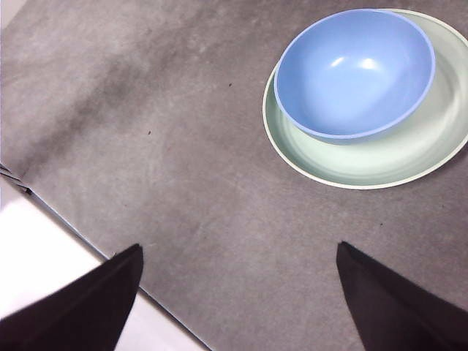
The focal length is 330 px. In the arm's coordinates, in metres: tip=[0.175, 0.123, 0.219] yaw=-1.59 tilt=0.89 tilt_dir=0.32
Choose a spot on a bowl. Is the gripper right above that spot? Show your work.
Bowl: at (351, 69)
Spot straight below the gripper: (326, 302)
Error right in the image ≈ 0.055 m
Error up in the image ≈ 0.239 m
Image right, in the arm's axes = (cos(yaw), sin(yaw)) = (cos(-1.59), sin(-1.59)) = (-0.019, -1.000)
Image up, in the arm's axes = (-sin(yaw), cos(yaw)) = (1.000, -0.019)
Move = error right × image right + error up × image up = 0.055 × (-0.019, -1.000) + 0.239 × (1.000, -0.019) = (0.238, -0.060) m
Target = tip + move = (0.175, 0.123) + (0.238, -0.060) = (0.413, 0.063) m
Length of the move = √(0.238² + (-0.060)²) = 0.245 m
Lined up (within 0.02 m)? 0.245 ≥ 0.02, so no
